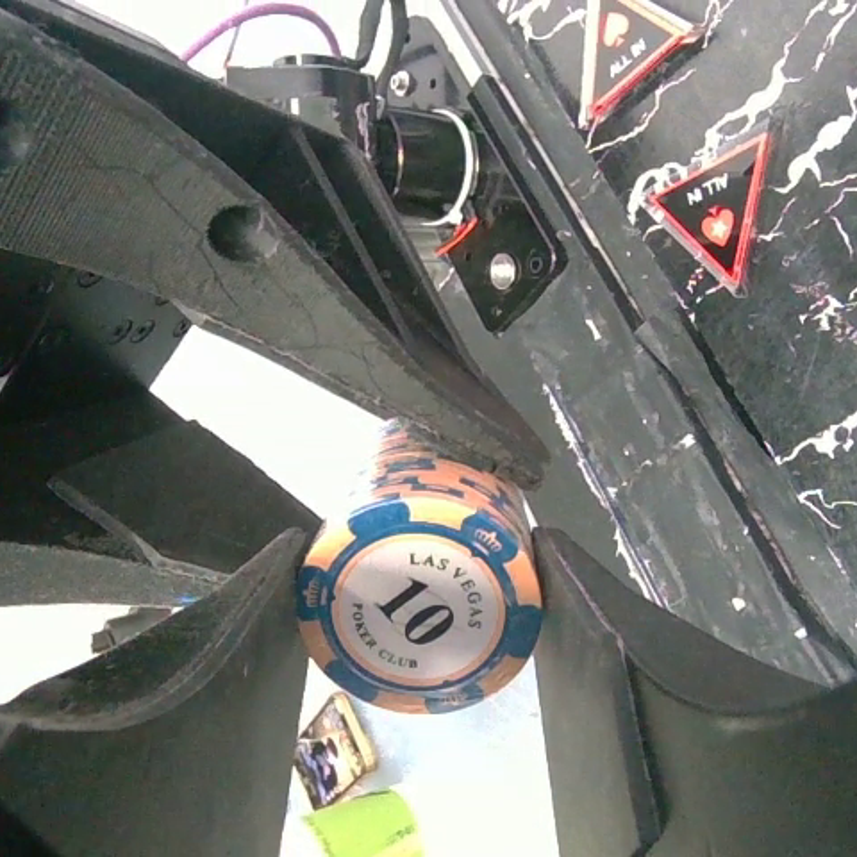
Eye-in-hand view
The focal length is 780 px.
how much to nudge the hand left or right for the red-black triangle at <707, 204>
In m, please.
right: 0.123 m
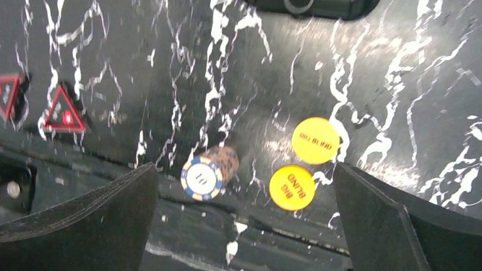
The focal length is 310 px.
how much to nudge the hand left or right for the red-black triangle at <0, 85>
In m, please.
left: 0.312 m
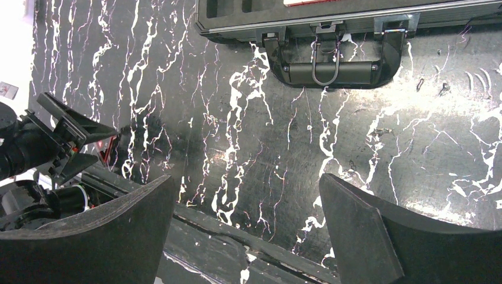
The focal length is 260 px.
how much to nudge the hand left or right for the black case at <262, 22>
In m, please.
right: 0.017 m
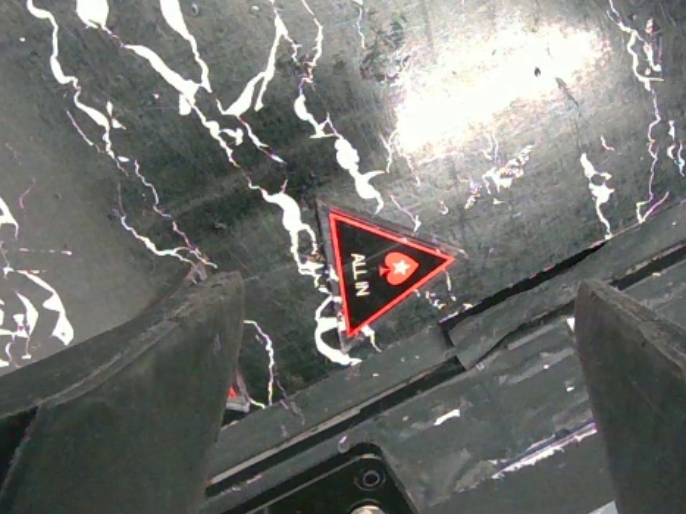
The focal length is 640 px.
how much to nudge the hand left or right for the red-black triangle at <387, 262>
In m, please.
left: 0.010 m
